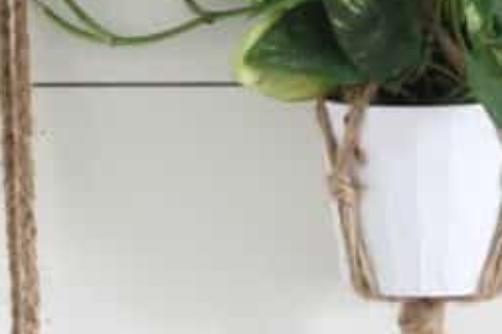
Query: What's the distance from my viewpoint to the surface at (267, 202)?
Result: 188 cm
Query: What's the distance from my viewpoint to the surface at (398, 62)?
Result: 174 cm
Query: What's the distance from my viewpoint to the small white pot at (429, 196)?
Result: 173 cm
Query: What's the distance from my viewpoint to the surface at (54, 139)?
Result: 188 cm
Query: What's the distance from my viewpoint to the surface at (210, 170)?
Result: 188 cm
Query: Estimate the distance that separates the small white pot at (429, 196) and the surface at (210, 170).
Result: 20 cm
